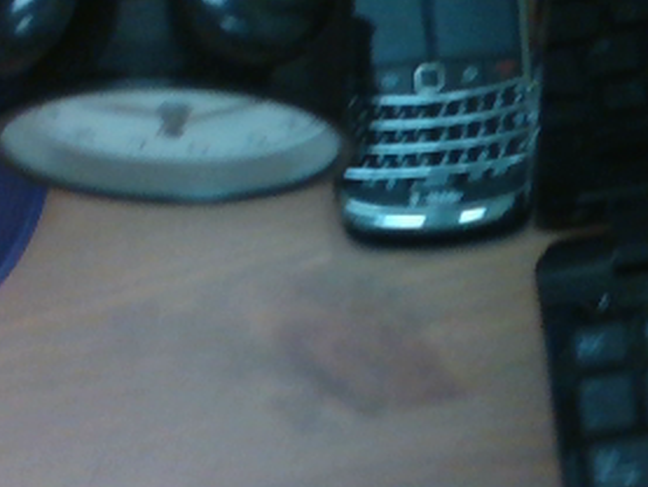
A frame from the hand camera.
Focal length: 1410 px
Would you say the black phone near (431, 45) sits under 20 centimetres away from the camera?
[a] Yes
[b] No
b
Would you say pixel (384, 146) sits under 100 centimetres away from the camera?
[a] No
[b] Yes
b
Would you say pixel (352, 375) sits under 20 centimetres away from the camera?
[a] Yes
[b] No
b
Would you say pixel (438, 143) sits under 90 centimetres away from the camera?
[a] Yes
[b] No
a
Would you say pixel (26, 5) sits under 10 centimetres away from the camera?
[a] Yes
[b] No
b
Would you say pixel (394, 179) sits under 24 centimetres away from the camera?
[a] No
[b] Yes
a
